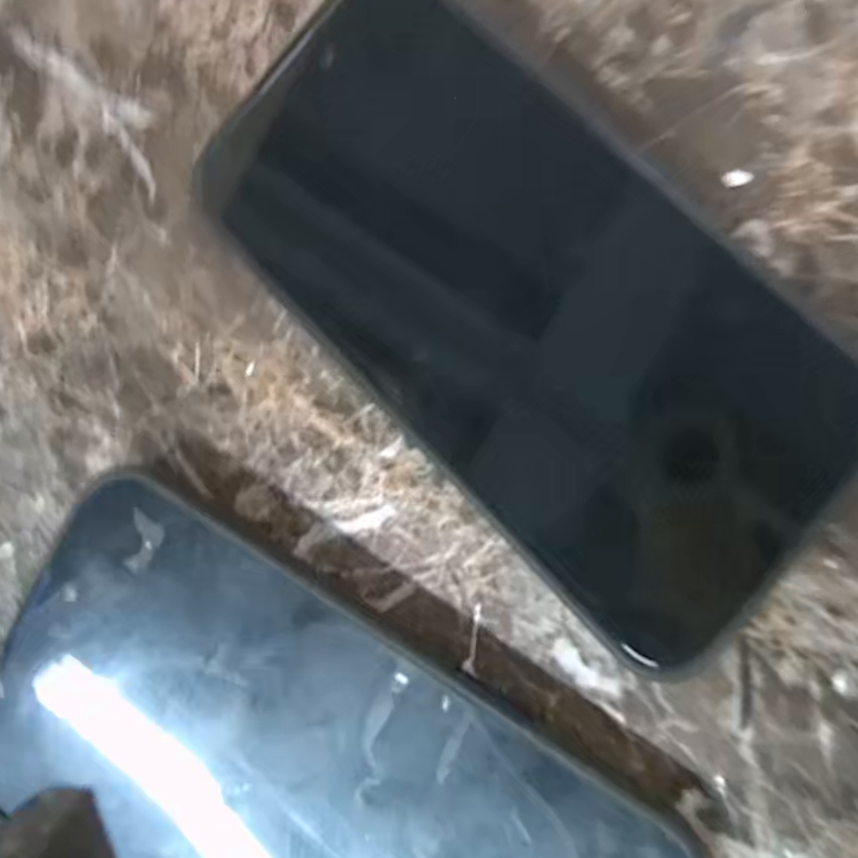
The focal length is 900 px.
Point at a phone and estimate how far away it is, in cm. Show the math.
Location: (626, 392)
Edge pixels: (268, 74), (790, 554)
Span in pixels = √((790 - 268)² + (554 - 74)²) = 709 px
True span ≈ 14.7 cm
Distance = focal length · true span / span in pixels = 900 · 14.7 / 709 = 18.7 cm
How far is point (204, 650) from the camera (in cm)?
18.6
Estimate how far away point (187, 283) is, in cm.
21.2
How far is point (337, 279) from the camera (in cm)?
19.6
